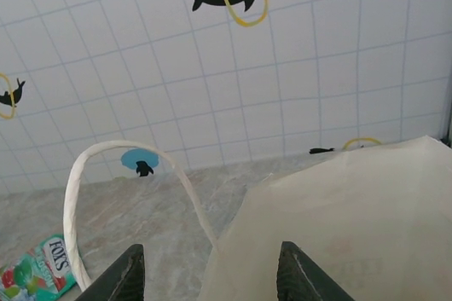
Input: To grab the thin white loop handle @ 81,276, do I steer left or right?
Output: Left
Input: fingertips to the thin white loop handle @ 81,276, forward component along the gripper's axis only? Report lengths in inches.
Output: 0.3 in
